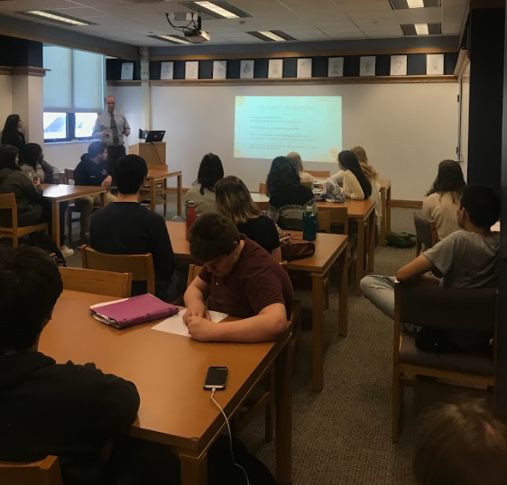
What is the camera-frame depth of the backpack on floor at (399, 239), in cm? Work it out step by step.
Edges: (386, 239), (416, 241)
Actual size parallel to the image plane ≈ 34.4 cm
Size in pixels = sqrt((416 - 386)^2 + (241 - 239)^2) = 30 px
Focal length ≈ 560 px
Distance from the camera = focal length * actual size / size in pixels = 560 * 34.4 / 30 = 642.1 cm
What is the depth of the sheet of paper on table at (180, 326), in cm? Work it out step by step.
Edges: (151, 328), (227, 315)
Actual size parallel to the image plane ≈ 27.0 cm
Size in pixels = sqrt((227 - 151)^2 + (328 - 315)^2) = 77 px
Distance from the camera = focal length * actual size / size in pixels = 560 * 27.0 / 77 = 196.4 cm
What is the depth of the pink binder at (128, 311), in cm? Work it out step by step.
Edges: (96, 319), (171, 304)
Actual size parallel to the image plane ≈ 27.6 cm
Size in pixels = sqrt((171 - 96)^2 + (319 - 304)^2) = 76 px
Distance from the camera = focal length * actual size / size in pixels = 560 * 27.6 / 76 = 203.4 cm
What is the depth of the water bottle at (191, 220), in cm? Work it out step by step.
Edges: (187, 201), (188, 239)
Actual size parallel to the image plane ≈ 22.9 cm
Size in pixels = sqrt((188 - 187)^2 + (239 - 201)^2) = 38 px
Distance from the camera = focal length * actual size / size in pixels = 560 * 22.9 / 38 = 337.5 cm
